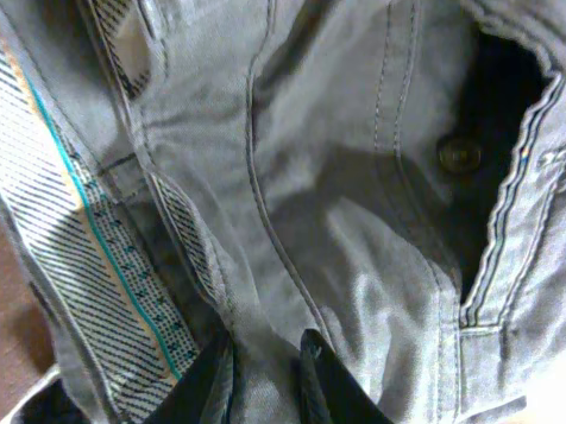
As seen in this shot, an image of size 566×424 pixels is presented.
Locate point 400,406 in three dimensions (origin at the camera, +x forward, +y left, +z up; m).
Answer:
(0.123, -0.037, -0.062)

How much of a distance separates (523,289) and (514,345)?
0.020 m

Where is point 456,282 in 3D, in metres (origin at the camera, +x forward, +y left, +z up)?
(0.127, -0.056, -0.023)

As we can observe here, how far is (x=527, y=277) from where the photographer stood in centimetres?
13.0

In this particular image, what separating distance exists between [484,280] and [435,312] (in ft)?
0.062

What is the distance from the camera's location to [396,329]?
0.407ft

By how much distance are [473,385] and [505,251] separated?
0.047 metres

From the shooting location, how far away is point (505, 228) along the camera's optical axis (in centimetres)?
12.2

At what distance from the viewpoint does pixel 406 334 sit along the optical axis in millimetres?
124

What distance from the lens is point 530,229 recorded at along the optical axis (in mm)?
126

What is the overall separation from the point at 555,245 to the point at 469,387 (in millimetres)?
56

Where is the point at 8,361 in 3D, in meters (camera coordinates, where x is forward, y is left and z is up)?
(0.160, 0.118, -0.064)

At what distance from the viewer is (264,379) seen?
6.9 centimetres

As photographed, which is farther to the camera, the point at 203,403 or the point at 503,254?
the point at 503,254

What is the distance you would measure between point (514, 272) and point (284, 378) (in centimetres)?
9.6

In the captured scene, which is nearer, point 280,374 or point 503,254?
point 280,374

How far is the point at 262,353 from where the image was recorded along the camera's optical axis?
7.8 centimetres

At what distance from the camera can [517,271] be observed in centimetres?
12.8

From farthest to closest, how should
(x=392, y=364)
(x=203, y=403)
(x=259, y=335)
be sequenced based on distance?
(x=392, y=364)
(x=259, y=335)
(x=203, y=403)

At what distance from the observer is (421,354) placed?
0.407ft

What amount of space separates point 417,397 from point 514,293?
4.7cm

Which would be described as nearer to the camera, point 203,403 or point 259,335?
point 203,403

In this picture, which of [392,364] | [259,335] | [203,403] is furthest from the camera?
[392,364]
